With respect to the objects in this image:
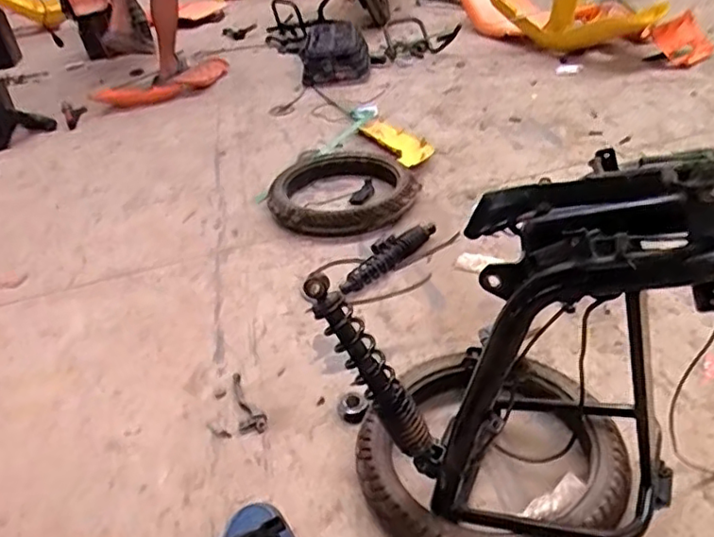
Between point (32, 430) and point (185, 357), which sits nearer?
point (32, 430)

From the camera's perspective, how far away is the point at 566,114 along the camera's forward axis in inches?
82.47

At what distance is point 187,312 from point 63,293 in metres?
0.335

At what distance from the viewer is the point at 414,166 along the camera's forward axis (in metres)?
1.802

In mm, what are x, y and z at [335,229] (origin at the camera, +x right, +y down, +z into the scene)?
(-53, -97, 1541)

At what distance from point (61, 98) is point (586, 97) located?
79.58 inches

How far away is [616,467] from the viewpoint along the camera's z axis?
0.859 m

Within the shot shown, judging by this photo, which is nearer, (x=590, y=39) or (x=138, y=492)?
(x=138, y=492)

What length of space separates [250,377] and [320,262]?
0.416m

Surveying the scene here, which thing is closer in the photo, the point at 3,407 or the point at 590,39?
the point at 3,407

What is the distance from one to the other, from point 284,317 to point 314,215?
1.106ft

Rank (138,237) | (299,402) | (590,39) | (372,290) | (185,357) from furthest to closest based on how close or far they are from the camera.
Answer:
(590,39)
(138,237)
(372,290)
(185,357)
(299,402)

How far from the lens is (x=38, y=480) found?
1017 mm

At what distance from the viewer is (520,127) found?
2.046 m

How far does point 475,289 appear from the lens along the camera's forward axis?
134.4 centimetres

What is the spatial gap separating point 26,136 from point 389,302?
1.655 metres

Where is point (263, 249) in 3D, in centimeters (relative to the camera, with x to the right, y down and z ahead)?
(-23.1, -4.8, 154.2)

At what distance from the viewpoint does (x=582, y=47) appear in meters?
2.637

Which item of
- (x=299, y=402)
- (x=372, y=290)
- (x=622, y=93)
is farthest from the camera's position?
(x=622, y=93)

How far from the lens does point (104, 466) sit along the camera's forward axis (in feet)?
3.340

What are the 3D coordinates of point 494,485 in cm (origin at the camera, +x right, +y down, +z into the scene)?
(20.4, 32.2, 92.1)

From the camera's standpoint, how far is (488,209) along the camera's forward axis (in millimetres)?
543

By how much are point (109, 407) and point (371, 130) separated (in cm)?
130.8
